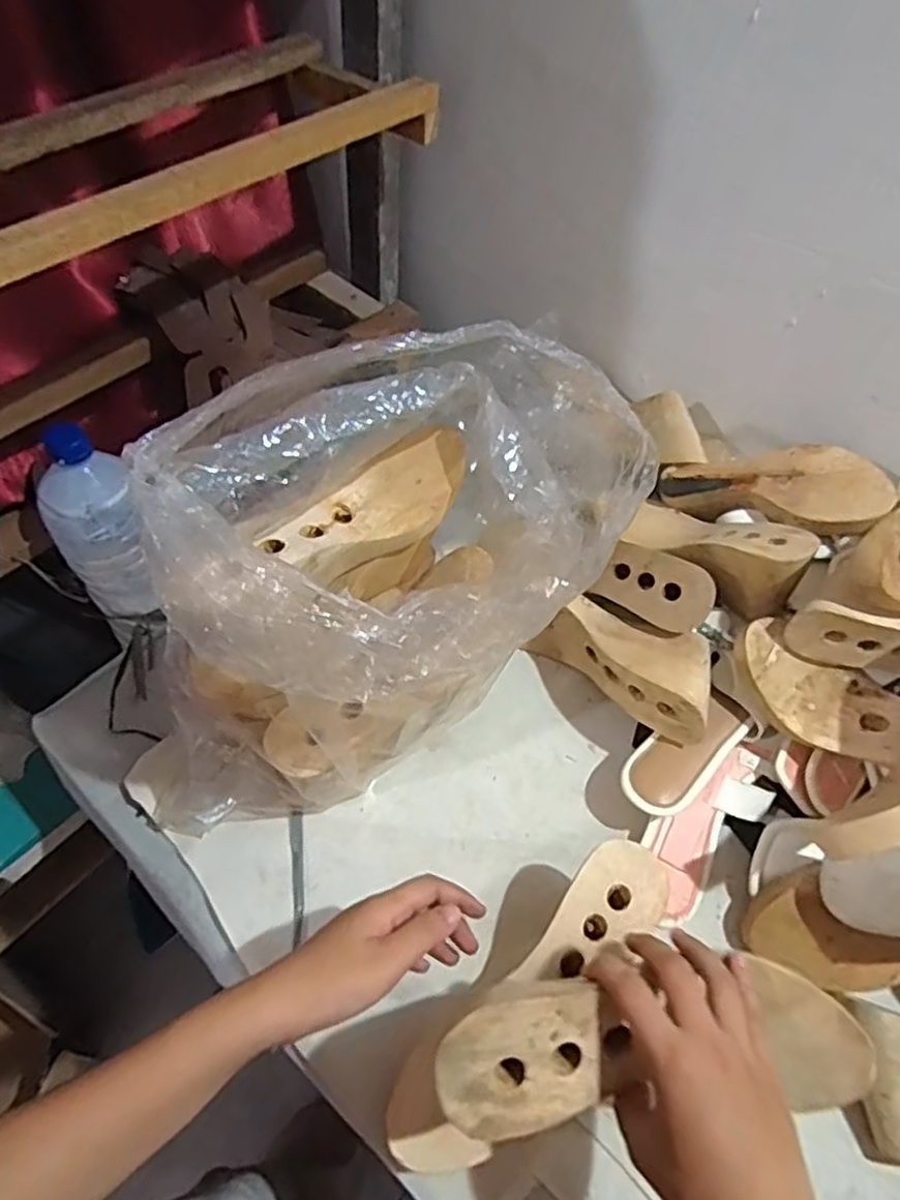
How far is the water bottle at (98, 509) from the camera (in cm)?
63.7
